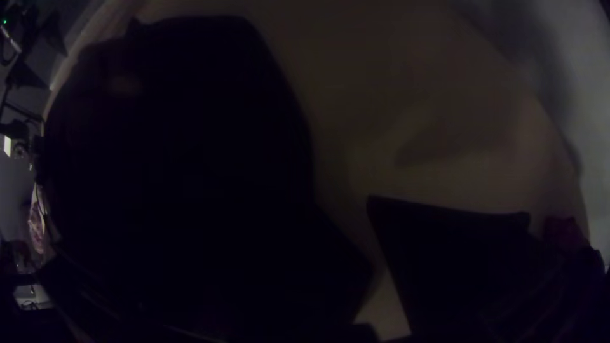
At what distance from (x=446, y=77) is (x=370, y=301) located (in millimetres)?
186

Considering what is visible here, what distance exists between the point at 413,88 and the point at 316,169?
0.328ft

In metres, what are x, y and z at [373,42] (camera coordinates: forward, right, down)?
(0.168, 0.059, -0.089)

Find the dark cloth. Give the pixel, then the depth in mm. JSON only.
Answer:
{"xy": [178, 127], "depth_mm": 142}

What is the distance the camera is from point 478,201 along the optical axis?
0.13 metres

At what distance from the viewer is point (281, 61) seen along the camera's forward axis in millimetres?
170

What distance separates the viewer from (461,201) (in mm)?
132

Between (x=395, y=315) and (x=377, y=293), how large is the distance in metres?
0.03

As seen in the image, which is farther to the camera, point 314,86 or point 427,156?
point 314,86

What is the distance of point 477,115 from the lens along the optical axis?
14.3 centimetres

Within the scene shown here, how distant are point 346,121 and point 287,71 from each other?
6.2cm

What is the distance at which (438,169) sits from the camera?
140mm

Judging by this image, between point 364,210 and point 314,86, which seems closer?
point 364,210

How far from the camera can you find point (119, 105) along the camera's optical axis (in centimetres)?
15.2

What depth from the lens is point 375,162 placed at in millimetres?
147

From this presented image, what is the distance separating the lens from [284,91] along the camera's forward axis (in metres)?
0.15

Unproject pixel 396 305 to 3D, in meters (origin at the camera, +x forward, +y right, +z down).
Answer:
(0.119, 0.068, 0.119)
